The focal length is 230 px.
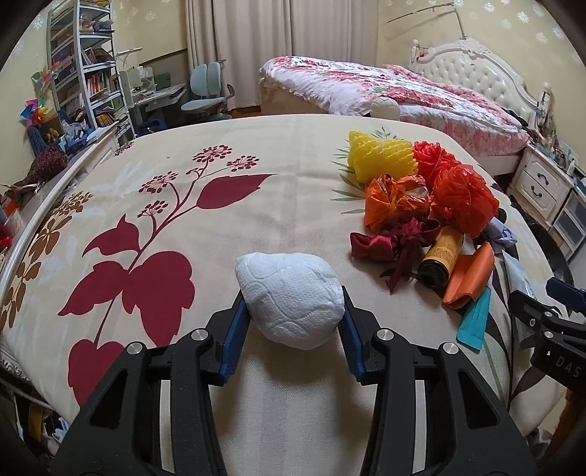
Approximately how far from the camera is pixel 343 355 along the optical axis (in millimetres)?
108

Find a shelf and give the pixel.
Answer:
[84,81]

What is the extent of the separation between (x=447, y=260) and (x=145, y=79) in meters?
2.755

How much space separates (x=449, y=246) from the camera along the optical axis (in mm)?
128

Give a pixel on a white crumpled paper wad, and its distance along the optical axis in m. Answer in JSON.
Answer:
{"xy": [289, 293], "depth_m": 0.092}

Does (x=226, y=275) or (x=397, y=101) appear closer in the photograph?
(x=226, y=275)

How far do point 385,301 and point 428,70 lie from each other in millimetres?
3053

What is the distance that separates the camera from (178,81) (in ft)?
6.425

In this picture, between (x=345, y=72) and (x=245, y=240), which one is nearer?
(x=245, y=240)

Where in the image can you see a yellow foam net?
(381,161)

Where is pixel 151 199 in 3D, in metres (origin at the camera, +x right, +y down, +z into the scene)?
(-0.160, -0.041, 0.215)

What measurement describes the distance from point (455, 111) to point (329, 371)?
107.0 centimetres

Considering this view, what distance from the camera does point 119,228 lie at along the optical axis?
0.185 metres

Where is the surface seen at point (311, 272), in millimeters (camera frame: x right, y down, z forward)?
(7, 15, 95)

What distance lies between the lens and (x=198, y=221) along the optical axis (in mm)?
185

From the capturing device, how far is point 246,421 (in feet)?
0.272

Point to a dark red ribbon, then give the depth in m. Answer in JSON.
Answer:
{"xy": [388, 245], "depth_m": 0.132}

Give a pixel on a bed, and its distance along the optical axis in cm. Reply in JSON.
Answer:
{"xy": [385, 88], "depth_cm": 63.1}

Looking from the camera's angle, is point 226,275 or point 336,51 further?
point 336,51

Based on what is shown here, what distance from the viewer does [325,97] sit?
26.99 inches

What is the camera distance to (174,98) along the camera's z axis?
1.508 m

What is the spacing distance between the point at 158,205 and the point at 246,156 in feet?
0.409
